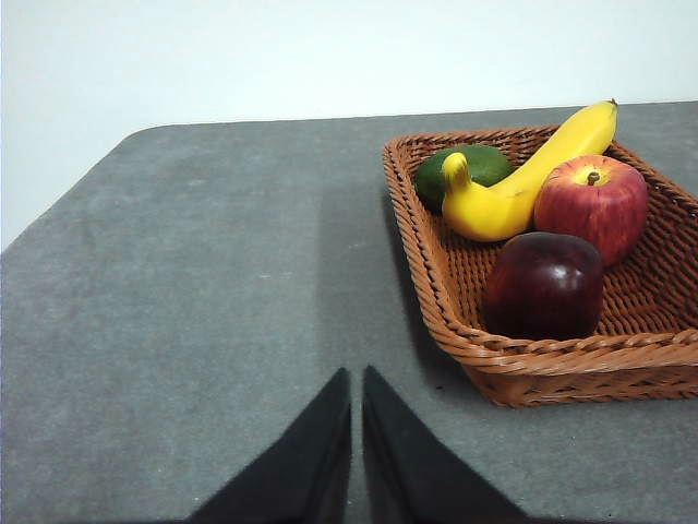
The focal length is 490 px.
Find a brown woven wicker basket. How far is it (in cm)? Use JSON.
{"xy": [640, 352], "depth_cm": 20.9}
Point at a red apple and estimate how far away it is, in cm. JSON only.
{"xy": [592, 199], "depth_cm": 31.0}
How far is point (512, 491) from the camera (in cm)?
22.2
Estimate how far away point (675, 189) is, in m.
0.335
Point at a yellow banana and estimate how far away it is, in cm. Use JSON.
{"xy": [491, 213], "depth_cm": 34.3}
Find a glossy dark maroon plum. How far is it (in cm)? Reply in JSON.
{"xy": [543, 294], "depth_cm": 25.6}
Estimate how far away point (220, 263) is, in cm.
38.9
